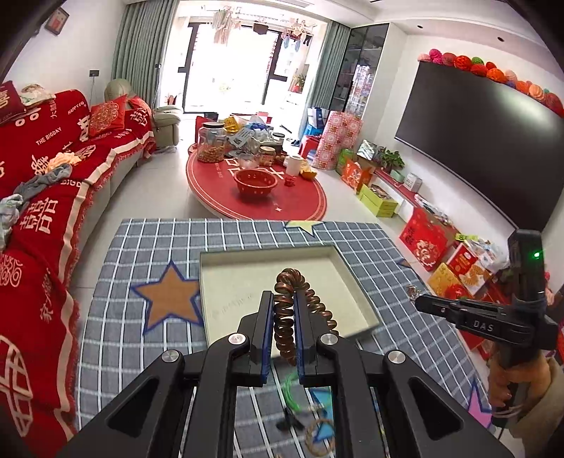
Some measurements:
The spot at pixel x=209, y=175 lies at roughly 0.95 m from the camera.
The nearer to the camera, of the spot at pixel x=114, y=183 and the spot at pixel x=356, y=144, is the spot at pixel x=114, y=183.
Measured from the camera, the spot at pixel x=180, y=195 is 1.53 m away.
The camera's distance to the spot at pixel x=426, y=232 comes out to 1.47 m.
